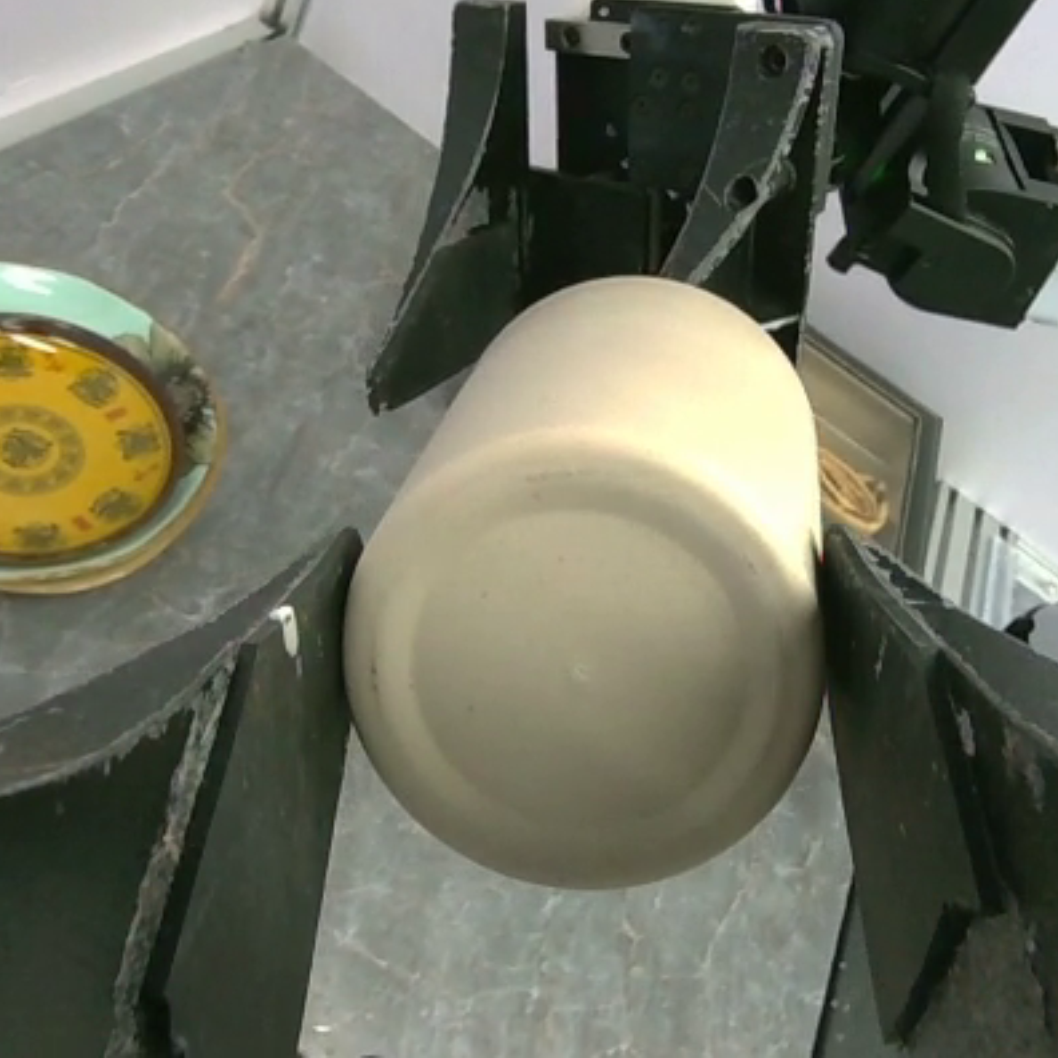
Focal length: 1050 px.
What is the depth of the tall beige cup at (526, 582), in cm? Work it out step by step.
True size ≈ 5.7 cm
Opposite edges: (354, 582), (816, 582)
Size in the image = 816 − 354 = 462 px
Distance from the camera = focal length × true size ÷ size in the image = 1050 × 5.7 ÷ 462 = 13.0 cm
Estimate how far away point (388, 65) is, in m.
0.924
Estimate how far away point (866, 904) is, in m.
0.120
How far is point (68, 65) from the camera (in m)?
0.721
